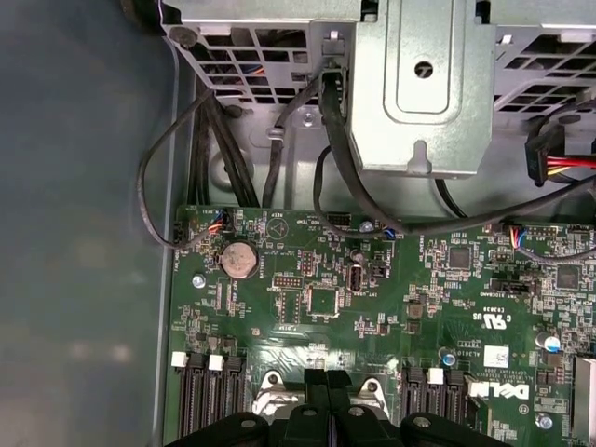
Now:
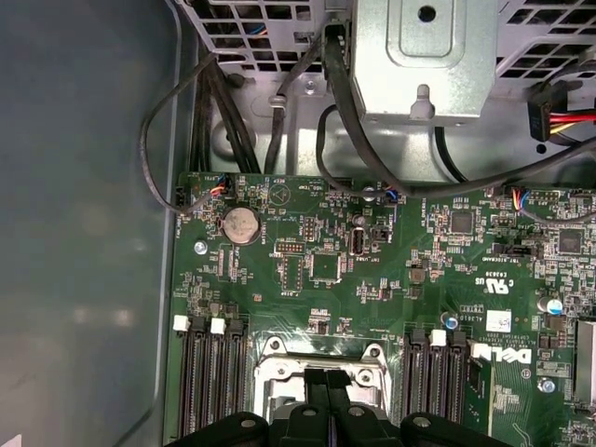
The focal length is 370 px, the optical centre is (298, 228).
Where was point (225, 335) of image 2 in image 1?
[223, 371]
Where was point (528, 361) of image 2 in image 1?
[526, 397]
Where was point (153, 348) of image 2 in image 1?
[151, 383]
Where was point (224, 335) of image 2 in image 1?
[222, 371]
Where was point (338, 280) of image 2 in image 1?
[336, 315]
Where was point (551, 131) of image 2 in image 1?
[549, 173]
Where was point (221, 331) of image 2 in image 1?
[219, 368]
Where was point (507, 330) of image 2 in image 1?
[505, 365]
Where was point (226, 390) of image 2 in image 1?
hidden
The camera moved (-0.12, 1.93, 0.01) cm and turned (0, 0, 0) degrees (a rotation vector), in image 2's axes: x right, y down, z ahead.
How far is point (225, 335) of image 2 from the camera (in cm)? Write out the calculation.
Same point in image 1: (223, 371)
Lens distortion: small
With the camera's turn undone = (223, 371) rotated by (0, 0, 0) degrees = (223, 371)
Shift in y = 371 - 335 = 36 px
Pixels from centre = 371 - 228 = 143 px
Depth = (focal length × move down - pixels from centre × move ahead) / shift = (370 × 1.93 - 143 × 0.01) / 36 = (714.1 - 1.43) / 36 = 712.67 / 36 = 19.8 cm
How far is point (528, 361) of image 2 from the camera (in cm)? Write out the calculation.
Same point in image 1: (526, 397)
Lens distortion: small
With the camera's turn undone = (526, 397) rotated by (0, 0, 0) degrees = (526, 397)
Shift in y = 397 - 361 = 36 px
Pixels from centre = 397 - 228 = 169 px
Depth = (focal length × move down - pixels from centre × move ahead) / shift = (370 × 1.93 - 169 × 0.01) / 36 = (714.1 - 1.69) / 36 = 712.41 / 36 = 19.8 cm
